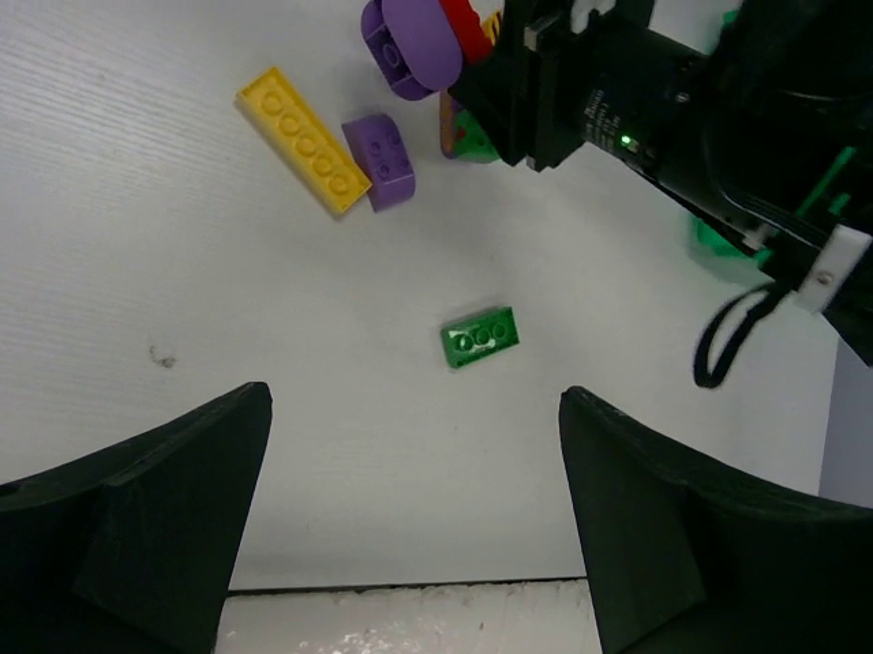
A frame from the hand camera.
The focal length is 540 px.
Horizontally, the gripper falls on this side of the purple brick @ (374, 139) in the photo: right
To avoid the yellow lego @ (270, 101), the gripper should sidestep right.
Toward the green brick @ (486, 334), the purple brick @ (374, 139) must move in the image in this vertical direction: down.
Keeping the gripper fixed, to line up with it the green brick @ (486, 334) would have to be pushed in this view to the left.
